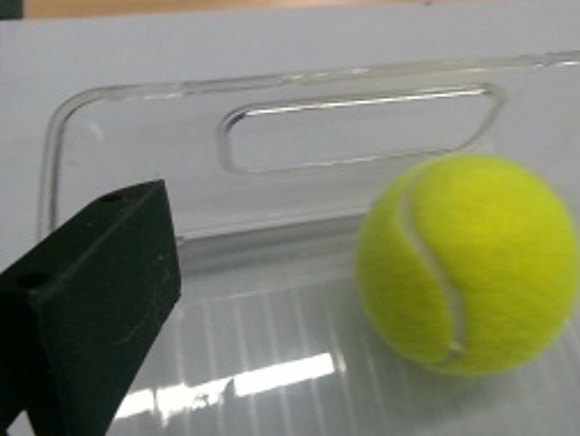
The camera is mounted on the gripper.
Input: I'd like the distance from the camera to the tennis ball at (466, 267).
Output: 12.2 cm
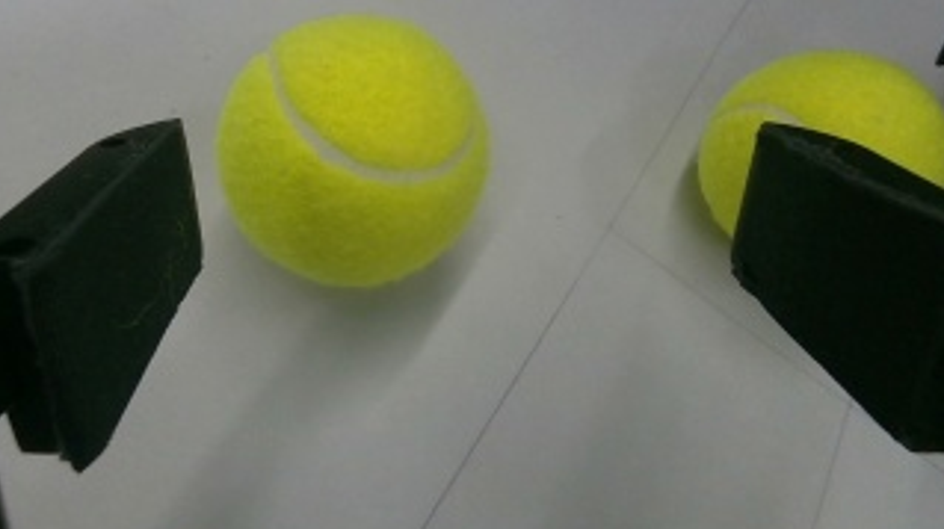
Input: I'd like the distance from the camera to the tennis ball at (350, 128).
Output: 13.1 cm
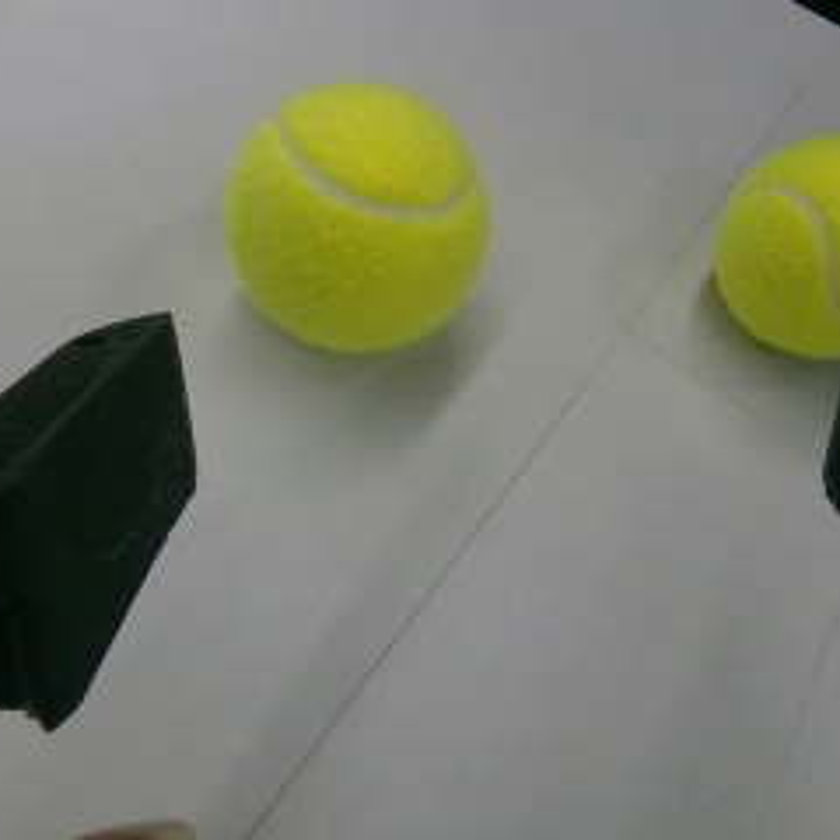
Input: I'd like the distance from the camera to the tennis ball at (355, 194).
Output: 16.5 cm
